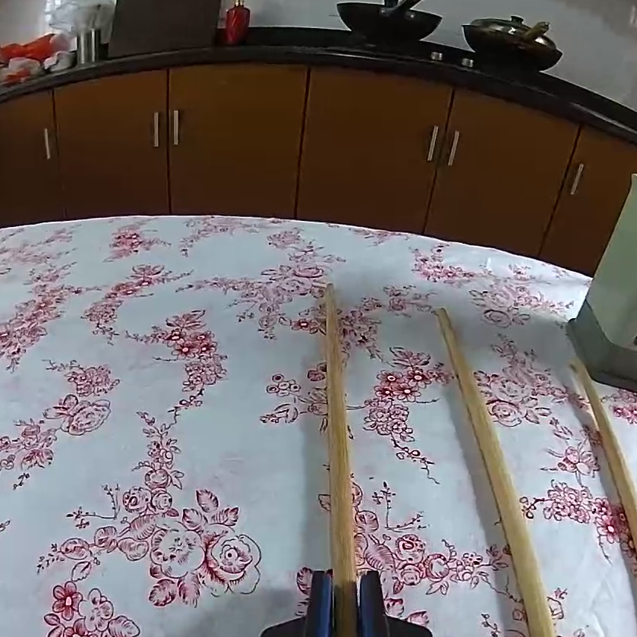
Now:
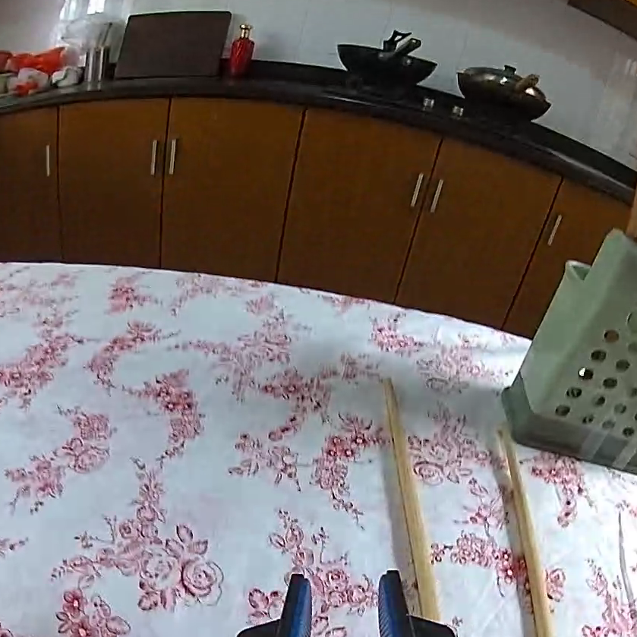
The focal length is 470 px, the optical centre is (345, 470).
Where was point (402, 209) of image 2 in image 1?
[419, 163]
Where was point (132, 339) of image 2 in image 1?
[138, 283]
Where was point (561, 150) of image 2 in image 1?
[576, 100]
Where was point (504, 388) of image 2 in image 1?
[568, 320]
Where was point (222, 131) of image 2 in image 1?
[226, 97]
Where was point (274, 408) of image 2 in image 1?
[311, 344]
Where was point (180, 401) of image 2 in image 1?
[196, 343]
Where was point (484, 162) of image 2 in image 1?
[499, 111]
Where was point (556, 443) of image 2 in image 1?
[633, 380]
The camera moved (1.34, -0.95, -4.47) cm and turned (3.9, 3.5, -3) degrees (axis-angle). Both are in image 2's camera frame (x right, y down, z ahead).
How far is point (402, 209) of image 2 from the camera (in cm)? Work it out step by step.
In image 1: (419, 163)
Lens distortion: too large to triangulate
Estimated depth ≈ 118.9 cm
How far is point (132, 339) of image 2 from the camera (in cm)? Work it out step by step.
In image 1: (138, 283)
Lens distortion: too large to triangulate
Estimated depth ≈ 26.6 cm
